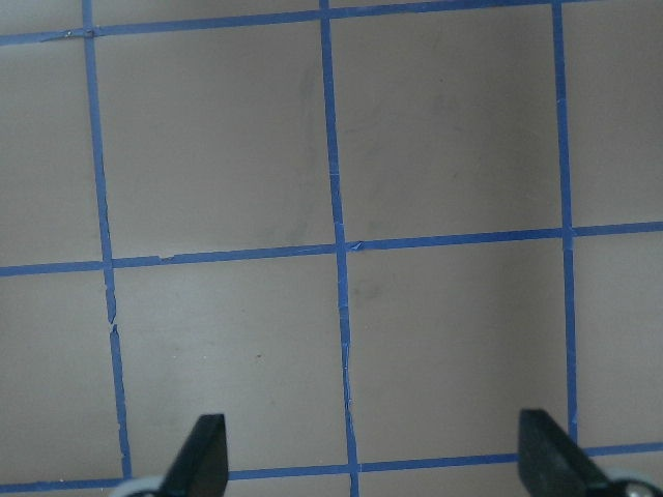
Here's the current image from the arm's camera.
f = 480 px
[request] Measure the surface at (378, 429) to the surface at (252, 410), straight line.
[reply] 0.135m.
[request] Estimate the distance from the camera to the surface at (378, 429).
[reply] 0.511m.
[request] Please give distance of the surface at (485, 378) from the surface at (51, 86).
[reply] 0.545m.
[request] Estimate, in the real 3D scene, the distance from the surface at (241, 303) to the surface at (415, 78).
[reply] 0.295m.
